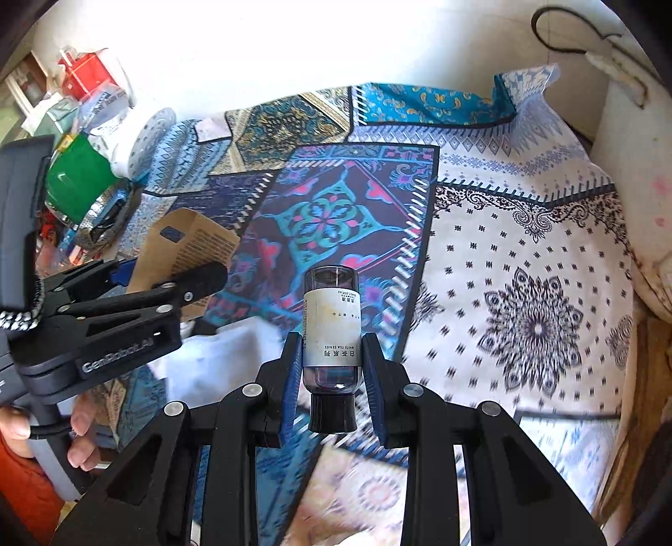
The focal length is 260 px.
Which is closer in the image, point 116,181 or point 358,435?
point 358,435

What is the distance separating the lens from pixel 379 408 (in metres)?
0.075

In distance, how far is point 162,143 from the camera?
38.8cm

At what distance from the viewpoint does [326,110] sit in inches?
12.62

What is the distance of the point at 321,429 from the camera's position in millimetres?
99

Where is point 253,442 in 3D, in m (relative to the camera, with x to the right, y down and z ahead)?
(-0.022, 0.048, 0.063)

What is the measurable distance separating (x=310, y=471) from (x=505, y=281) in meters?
0.210

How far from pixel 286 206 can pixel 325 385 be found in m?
0.225

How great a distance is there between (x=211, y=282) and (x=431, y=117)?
1.030ft

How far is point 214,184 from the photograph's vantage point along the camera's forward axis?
0.360 metres

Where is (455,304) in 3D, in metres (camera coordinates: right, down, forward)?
(0.096, 0.020, 0.180)

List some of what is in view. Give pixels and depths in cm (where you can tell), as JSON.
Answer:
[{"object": "green container", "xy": [71, 185]}, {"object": "patchwork cloth", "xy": [525, 273], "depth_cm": 17.1}, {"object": "small dark bottle", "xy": [332, 327], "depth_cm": 10.6}]

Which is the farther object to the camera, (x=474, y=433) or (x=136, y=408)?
(x=136, y=408)

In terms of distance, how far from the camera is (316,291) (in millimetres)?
112

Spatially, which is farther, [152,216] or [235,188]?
[152,216]

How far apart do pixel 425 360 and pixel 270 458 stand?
14.0cm

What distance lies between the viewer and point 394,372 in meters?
0.088

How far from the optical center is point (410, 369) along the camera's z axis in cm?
16.8
